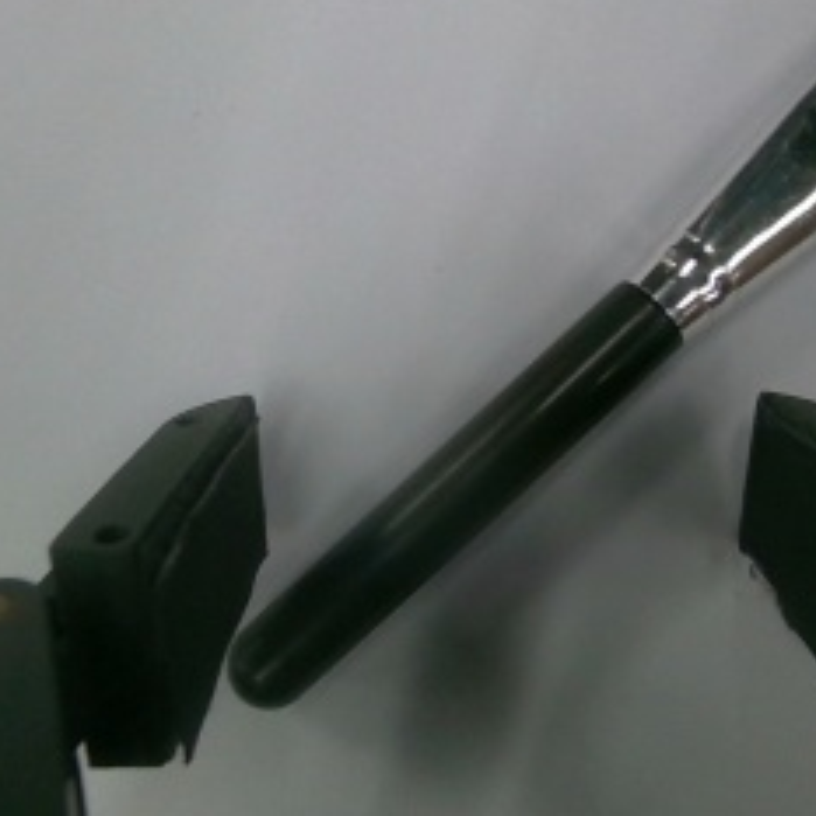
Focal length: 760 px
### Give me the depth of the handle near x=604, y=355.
Around 9.8 cm.

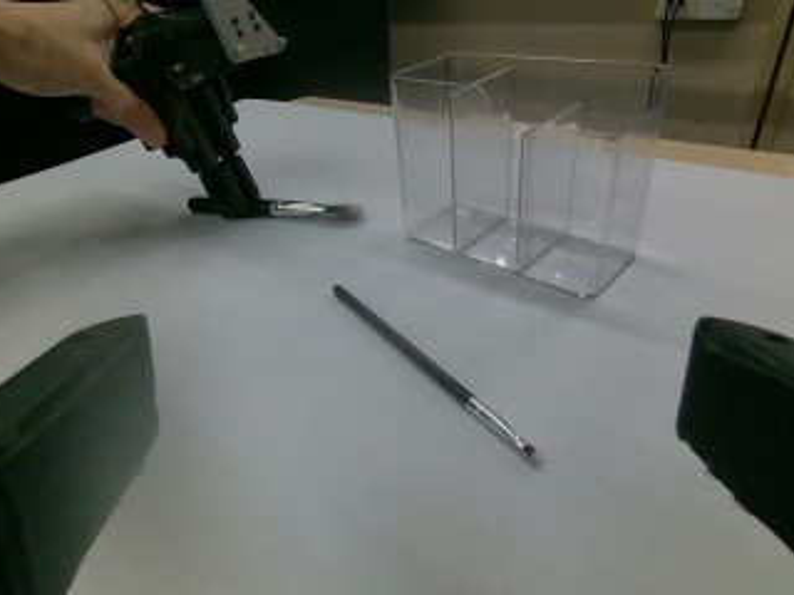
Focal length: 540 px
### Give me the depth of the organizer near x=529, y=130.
Around 24.6 cm.

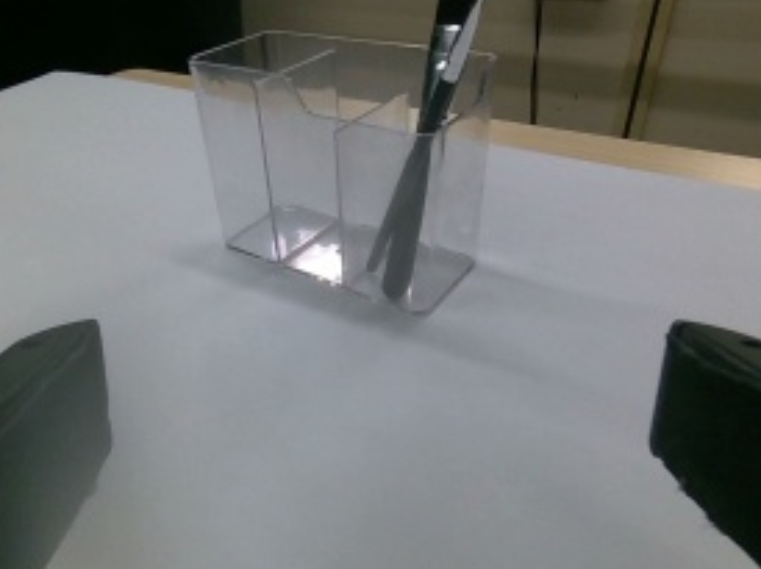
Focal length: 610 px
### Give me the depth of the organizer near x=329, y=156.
Around 25.1 cm.

